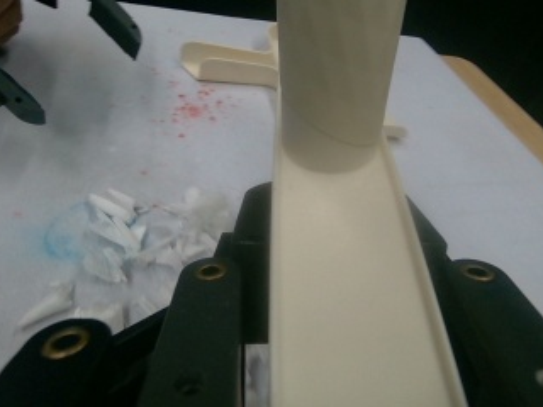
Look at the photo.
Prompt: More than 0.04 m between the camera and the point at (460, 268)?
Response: yes

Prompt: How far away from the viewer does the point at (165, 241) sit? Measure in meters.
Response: roughly 0.208 m

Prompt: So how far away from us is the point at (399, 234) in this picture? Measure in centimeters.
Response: roughly 8.0 cm

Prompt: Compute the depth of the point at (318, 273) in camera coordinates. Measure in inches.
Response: roughly 2.9 in

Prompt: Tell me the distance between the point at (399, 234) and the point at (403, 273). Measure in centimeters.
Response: roughly 1.0 cm

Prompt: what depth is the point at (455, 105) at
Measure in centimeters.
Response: roughly 38.5 cm

